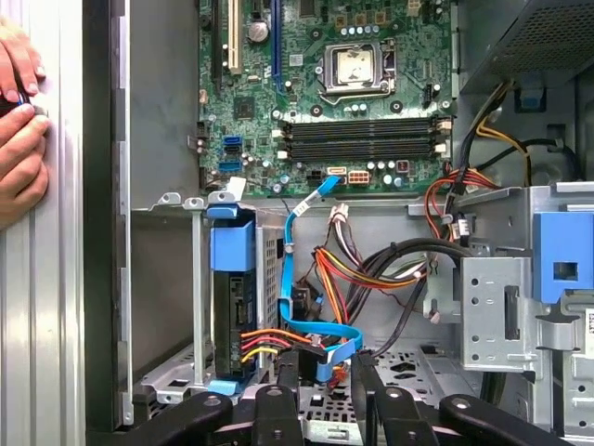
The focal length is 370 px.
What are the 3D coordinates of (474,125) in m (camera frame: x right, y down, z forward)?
(0.157, -0.090, 0.323)

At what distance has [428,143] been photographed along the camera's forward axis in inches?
13.31

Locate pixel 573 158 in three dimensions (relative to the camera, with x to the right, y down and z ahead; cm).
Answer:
(24.8, -6.2, 32.6)

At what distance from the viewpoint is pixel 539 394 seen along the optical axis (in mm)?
194

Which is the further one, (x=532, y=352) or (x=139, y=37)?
(x=139, y=37)

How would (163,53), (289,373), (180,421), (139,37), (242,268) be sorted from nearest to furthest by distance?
(180,421)
(289,373)
(242,268)
(139,37)
(163,53)

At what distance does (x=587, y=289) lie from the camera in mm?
183

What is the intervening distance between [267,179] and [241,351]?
0.627 feet

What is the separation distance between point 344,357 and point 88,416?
0.539 ft

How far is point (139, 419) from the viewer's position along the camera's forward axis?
22.1 cm

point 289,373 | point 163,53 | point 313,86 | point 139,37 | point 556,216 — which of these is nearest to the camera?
point 289,373

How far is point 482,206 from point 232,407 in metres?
0.231

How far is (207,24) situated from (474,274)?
0.343m

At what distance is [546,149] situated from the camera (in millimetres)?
334

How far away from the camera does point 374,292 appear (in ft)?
1.196

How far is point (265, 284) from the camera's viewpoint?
0.804 ft

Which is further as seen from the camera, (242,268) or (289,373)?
(242,268)

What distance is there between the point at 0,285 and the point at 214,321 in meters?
0.368

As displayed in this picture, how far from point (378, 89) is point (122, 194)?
0.247 m

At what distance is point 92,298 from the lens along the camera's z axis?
22.0 cm

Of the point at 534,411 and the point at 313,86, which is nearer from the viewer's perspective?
the point at 534,411

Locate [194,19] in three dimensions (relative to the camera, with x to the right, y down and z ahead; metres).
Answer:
(-0.106, -0.215, 0.378)

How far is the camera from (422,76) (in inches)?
13.56
